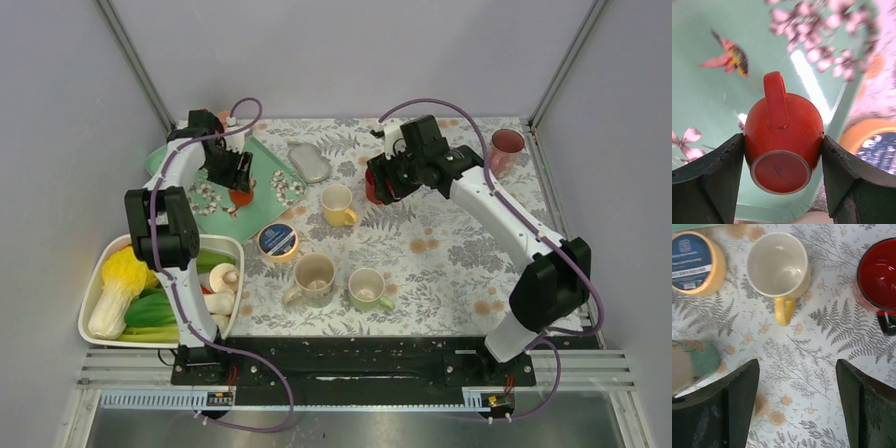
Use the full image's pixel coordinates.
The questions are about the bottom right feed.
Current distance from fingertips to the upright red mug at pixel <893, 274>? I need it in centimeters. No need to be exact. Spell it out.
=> twenty-five centimetres
